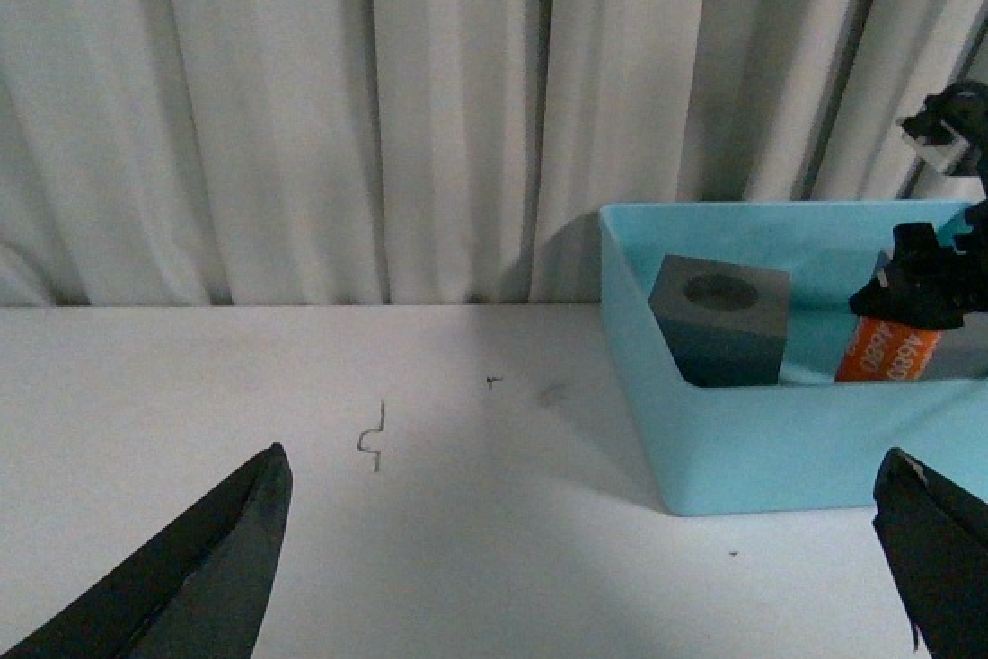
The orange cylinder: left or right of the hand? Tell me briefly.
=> For the orange cylinder, it's right.
